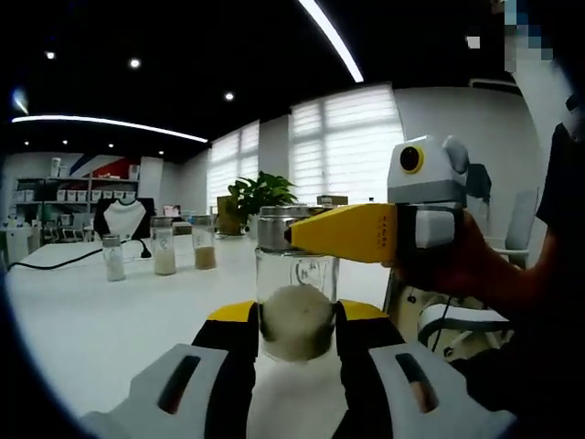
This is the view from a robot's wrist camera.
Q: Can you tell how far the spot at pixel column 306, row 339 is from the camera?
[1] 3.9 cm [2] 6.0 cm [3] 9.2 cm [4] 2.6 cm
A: 3
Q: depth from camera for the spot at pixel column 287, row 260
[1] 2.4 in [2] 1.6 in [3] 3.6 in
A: 3
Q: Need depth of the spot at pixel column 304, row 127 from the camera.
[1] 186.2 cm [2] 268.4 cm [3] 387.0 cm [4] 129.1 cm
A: 2
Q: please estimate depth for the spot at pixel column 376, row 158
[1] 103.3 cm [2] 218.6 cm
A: 2
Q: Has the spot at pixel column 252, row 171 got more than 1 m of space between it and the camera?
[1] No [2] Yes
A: 2
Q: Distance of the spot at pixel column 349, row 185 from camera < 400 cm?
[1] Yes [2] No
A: 1
